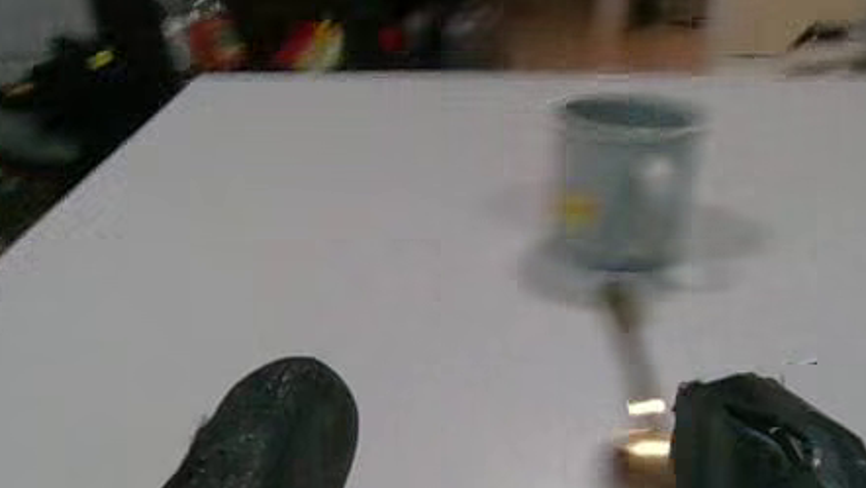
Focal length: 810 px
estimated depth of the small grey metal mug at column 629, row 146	39.3 cm
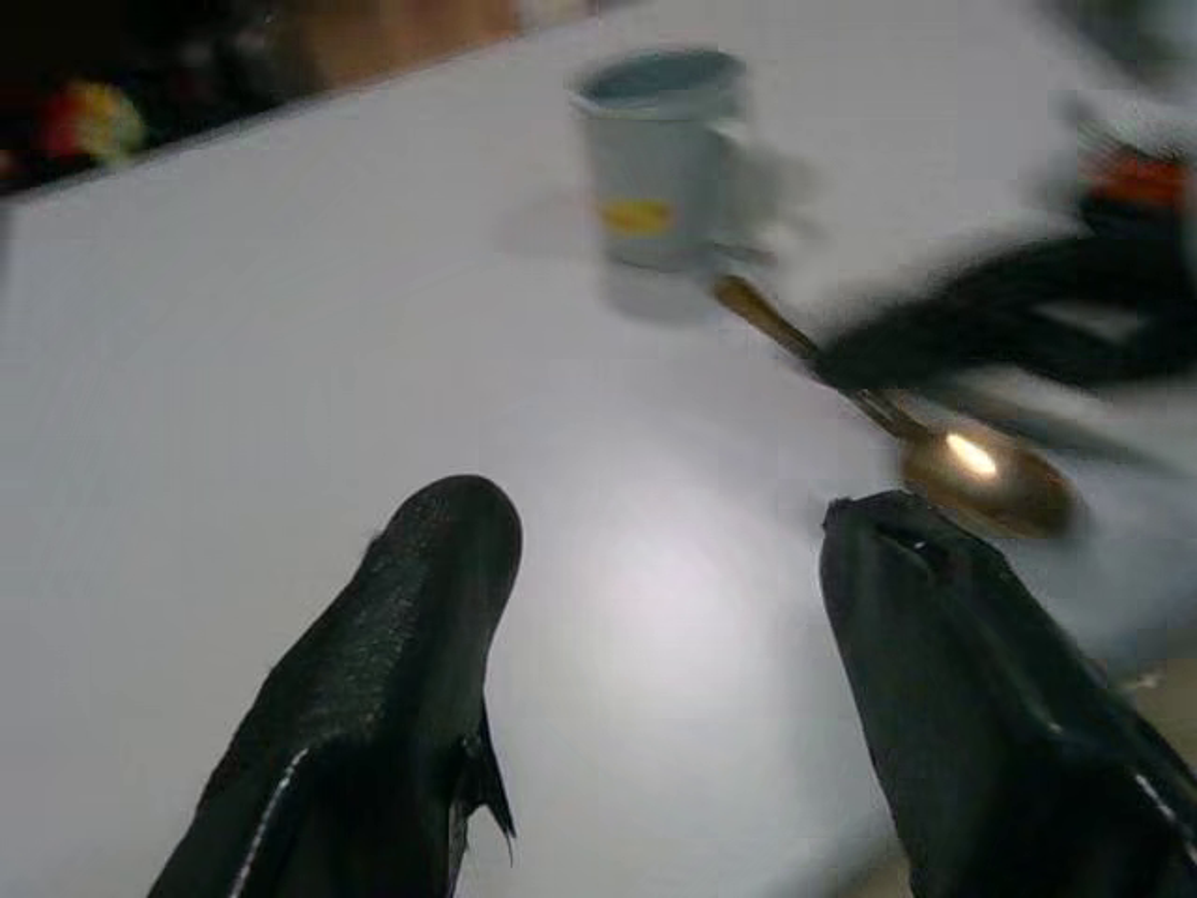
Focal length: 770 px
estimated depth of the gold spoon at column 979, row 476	23.3 cm
